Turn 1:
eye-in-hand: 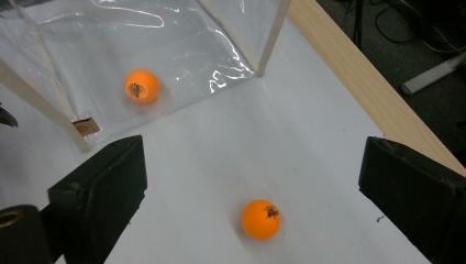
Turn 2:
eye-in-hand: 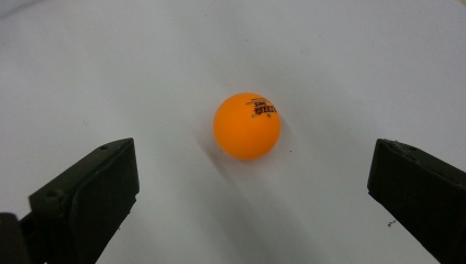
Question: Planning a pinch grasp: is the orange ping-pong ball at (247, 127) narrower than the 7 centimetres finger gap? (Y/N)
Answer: Y

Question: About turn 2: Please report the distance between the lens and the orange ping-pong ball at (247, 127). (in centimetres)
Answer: 12.5

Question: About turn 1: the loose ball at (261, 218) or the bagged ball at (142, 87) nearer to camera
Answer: loose ball

